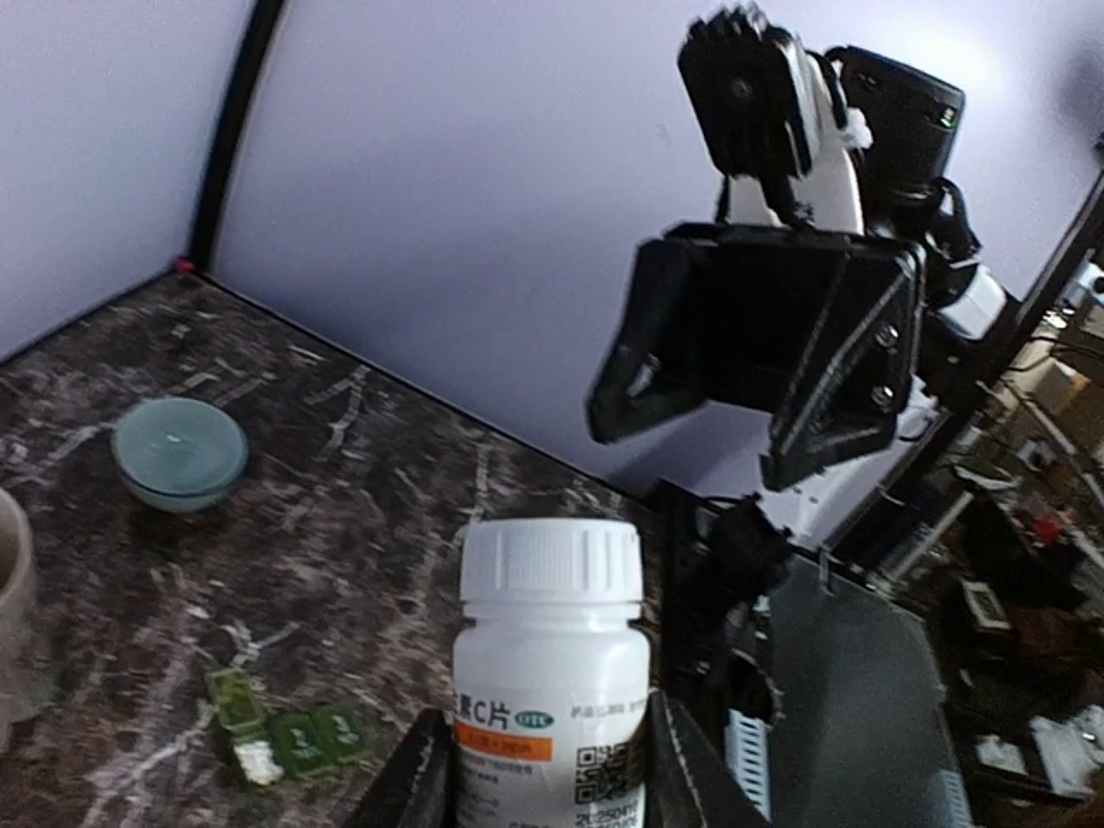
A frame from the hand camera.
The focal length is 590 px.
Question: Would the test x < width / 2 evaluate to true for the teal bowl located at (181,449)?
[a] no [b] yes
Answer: [b]

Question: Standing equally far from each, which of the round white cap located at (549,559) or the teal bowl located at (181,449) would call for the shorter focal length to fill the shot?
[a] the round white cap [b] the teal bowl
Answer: [b]

